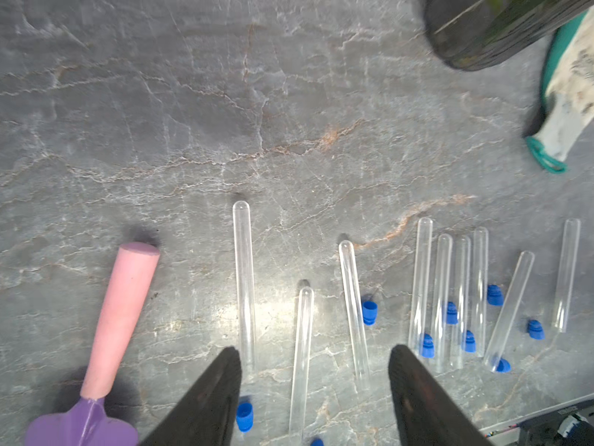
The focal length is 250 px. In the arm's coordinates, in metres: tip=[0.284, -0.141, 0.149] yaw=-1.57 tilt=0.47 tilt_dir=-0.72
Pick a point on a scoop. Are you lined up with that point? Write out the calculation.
Scoop: at (82, 426)
Going straight down, the gripper lands at: (262, 262)
Error right in the picture: about -0.128 m
Error up in the picture: about -0.090 m
Picture right, in the arm's axes = (cos(yaw), sin(yaw)) = (cos(-1.57), sin(-1.57)) = (0.001, -1.000)
Picture up, in the arm's axes = (-sin(yaw), cos(yaw)) = (1.000, 0.001)
Move = error right * picture right + error up * picture up = -0.128 * (0.001, -1.000) + (-0.090) * (1.000, 0.001) = (-0.090, 0.128) m
Goal = tip + move = (0.284, -0.141) + (-0.090, 0.128) = (0.194, -0.013) m
Length of the move = sqrt((-0.090)^2 + 0.128^2) = 0.156 m
Lined up (within 0.02 m)? 0.156 >= 0.02, so no
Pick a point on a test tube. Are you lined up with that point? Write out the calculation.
Test tube: at (570, 239)
Going straight down, the gripper lands at: (262, 262)
Error right in the picture: about 0.416 m
Error up in the picture: about -0.006 m (measured in the arm's xy plane; from this camera angle, the point appears above the landing spot)
Picture right, in the arm's axes = (cos(yaw), sin(yaw)) = (cos(-1.57), sin(-1.57)) = (0.001, -1.000)
Picture up, in the arm's axes = (-sin(yaw), cos(yaw)) = (1.000, 0.001)
Move = error right * picture right + error up * picture up = 0.416 * (0.001, -1.000) + (-0.006) * (1.000, 0.001) = (-0.006, -0.416) m
Goal = tip + move = (0.284, -0.141) + (-0.006, -0.416) = (0.278, -0.557) m
Length of the move = sqrt((-0.006)^2 + (-0.416)^2) = 0.416 m
Lined up (within 0.02 m)? 0.416 >= 0.02, so no
